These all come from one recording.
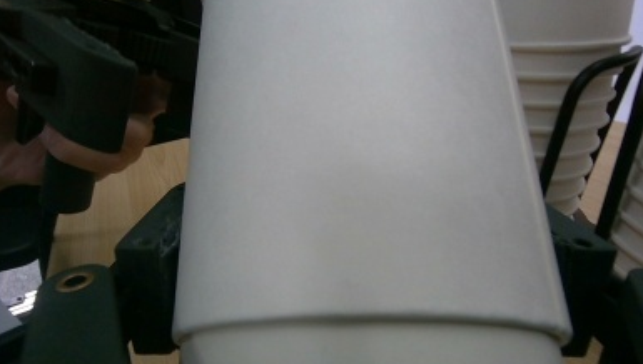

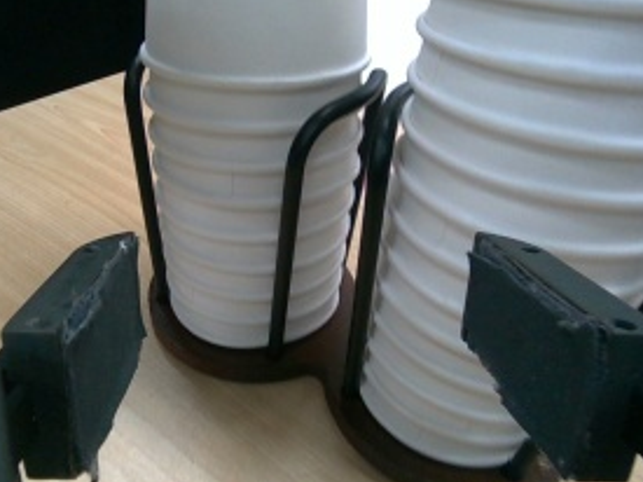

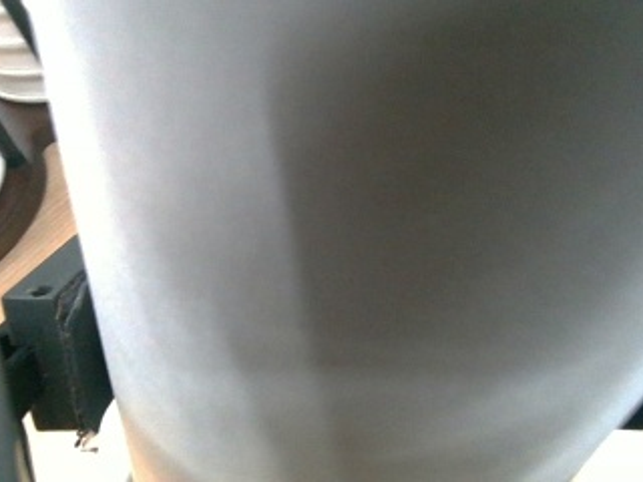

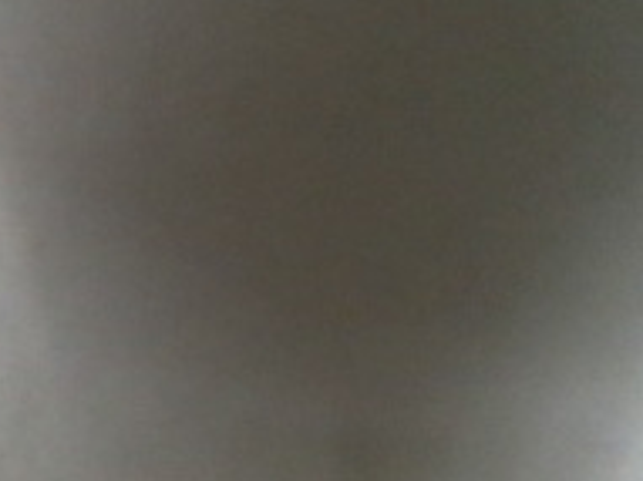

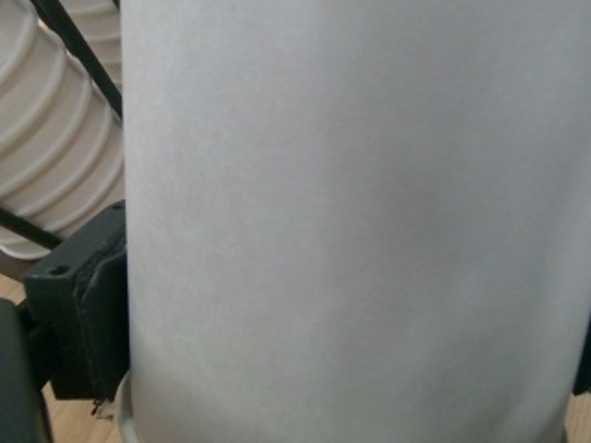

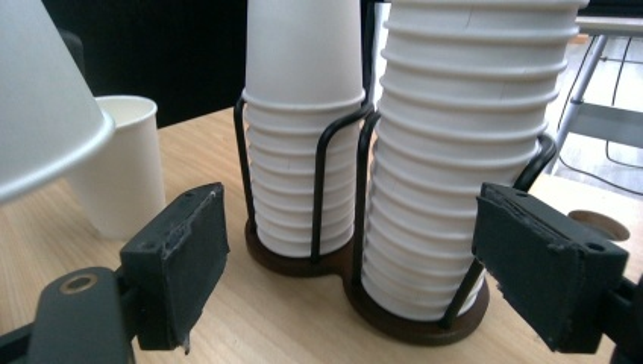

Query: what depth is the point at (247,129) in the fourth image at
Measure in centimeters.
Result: 4.2 centimetres
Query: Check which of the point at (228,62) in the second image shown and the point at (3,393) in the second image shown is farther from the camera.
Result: the point at (228,62) in the second image shown
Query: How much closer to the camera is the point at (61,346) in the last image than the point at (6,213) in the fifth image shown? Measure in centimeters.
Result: 11.0 centimetres
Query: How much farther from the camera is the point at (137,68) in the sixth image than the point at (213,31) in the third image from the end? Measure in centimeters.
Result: 103.6 centimetres
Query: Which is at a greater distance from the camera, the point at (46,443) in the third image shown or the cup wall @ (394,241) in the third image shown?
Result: the point at (46,443) in the third image shown
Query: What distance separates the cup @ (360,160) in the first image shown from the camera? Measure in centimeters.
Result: 6.0 centimetres
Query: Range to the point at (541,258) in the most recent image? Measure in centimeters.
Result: 7.0 centimetres
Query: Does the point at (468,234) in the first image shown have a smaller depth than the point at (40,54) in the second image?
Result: yes
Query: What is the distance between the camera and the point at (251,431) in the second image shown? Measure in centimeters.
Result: 21.0 centimetres
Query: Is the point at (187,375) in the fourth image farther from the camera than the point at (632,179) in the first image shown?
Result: no
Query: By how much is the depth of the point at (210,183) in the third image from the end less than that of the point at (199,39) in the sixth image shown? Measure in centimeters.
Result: 112.9 centimetres
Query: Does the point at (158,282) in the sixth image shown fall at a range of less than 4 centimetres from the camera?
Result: no
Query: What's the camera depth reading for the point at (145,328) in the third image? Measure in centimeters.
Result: 5.9 centimetres
